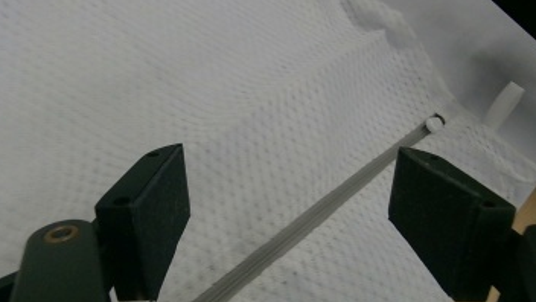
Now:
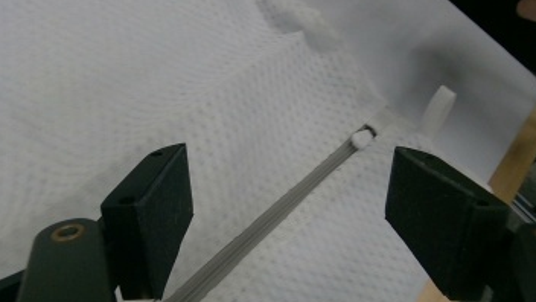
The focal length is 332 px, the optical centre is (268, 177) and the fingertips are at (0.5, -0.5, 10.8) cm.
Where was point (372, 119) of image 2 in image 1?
[442, 110]
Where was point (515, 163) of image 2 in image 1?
out of view
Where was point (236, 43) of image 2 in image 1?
[326, 36]
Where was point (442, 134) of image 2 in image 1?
[506, 126]
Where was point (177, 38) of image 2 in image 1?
[277, 29]
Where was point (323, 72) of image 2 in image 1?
[400, 66]
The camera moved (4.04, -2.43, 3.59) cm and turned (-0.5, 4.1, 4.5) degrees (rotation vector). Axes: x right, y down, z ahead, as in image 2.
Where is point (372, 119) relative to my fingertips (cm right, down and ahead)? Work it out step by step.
Match in image 1: (442, 110)
Lens distortion: small
With the camera's turn undone = (442, 110) rotated by (0.5, -4.1, -4.5) degrees = (407, 97)
Shift in x = 407 − 372 = 35 px
Pixels from centre = 407 − 268 = 139 px
Depth = (focal length × move right − pixels from centre × move ahead) ÷ shift = (332 × 4.04 − 139 × 3.59) ÷ 35 = (1341.28 − 499.01) ÷ 35 = 842.27 ÷ 35 = 24.1 cm
Right of the camera = (x − centre x) × depth ÷ focal length = (372 − 268) × 24.1 ÷ 332 = 7.5 cm
Down from the camera = (y − centre y) × depth ÷ focal length = (119 − 177) × 24.1 ÷ 332 = -4.2 cm
Offset = (right, down, depth) − fingertips = (7.5, -4.2, 24.1) − (0.5, -0.5, 10.8) = (7.0, -3.7, 13.3) cm
Between the fingers? no
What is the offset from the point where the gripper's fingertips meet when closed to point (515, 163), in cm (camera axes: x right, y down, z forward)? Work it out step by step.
Match in image 1: out of view, so can't triangulate
Estimated depth ≈ 27.8 cm
Right of the camera ≈ 21.0 cm
Down from the camera ≈ -1.1 cm
Offset = (right, down, depth) − fingertips = (21.0, -1.1, 27.8) − (0.5, -0.5, 10.8) = (20.5, -0.6, 17.0) cm
Between the fingers? no
